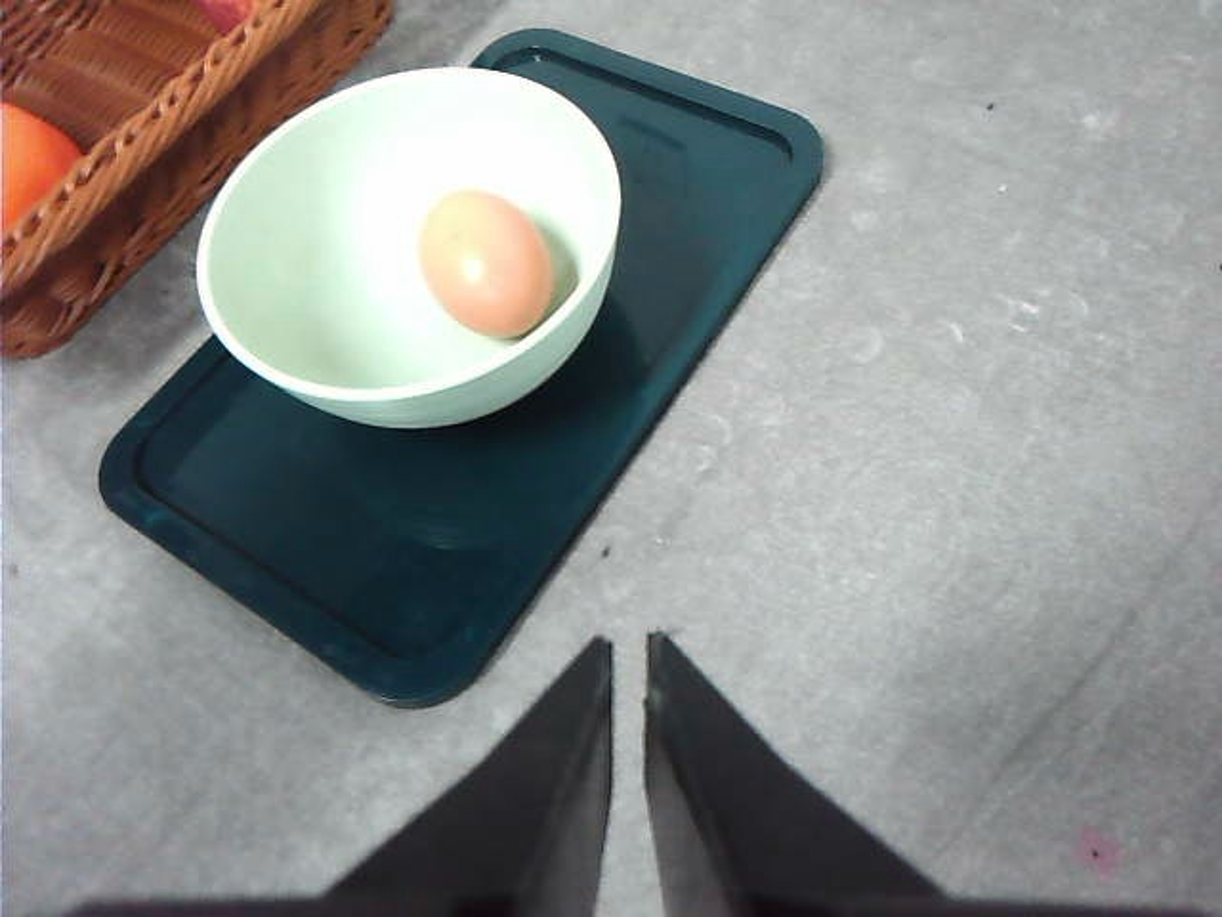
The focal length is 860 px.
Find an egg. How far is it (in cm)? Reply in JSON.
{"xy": [485, 262], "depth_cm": 28.1}
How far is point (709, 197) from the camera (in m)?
0.339
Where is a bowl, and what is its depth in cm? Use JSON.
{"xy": [316, 295], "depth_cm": 29.8}
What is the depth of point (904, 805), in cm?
23.8
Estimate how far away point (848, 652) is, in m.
0.258
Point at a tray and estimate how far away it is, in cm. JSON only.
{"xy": [396, 549], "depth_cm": 28.5}
